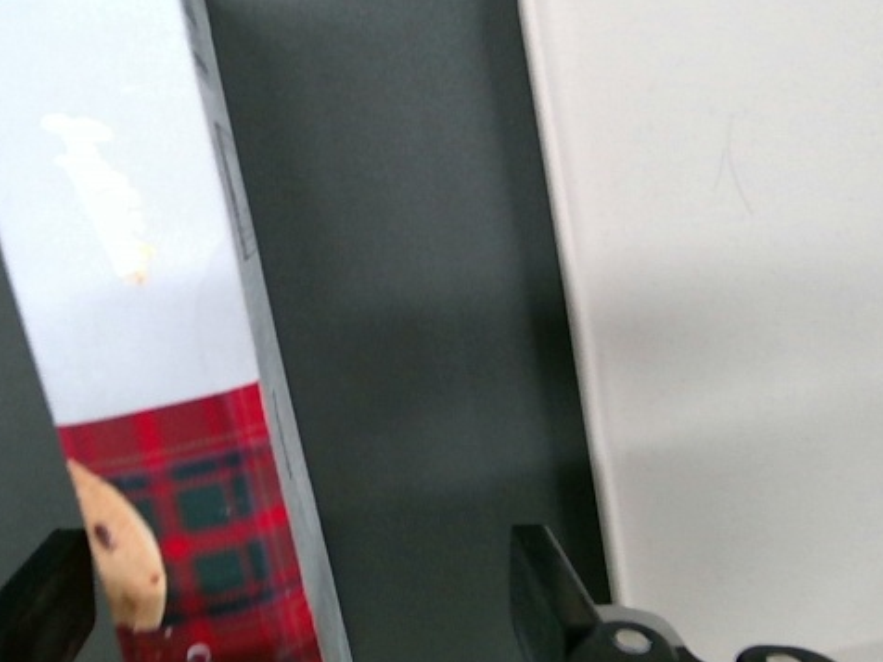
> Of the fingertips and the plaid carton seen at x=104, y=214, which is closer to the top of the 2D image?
The plaid carton seen at x=104, y=214.
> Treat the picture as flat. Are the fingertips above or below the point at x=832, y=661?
Above.
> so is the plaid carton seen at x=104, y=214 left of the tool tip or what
Yes.
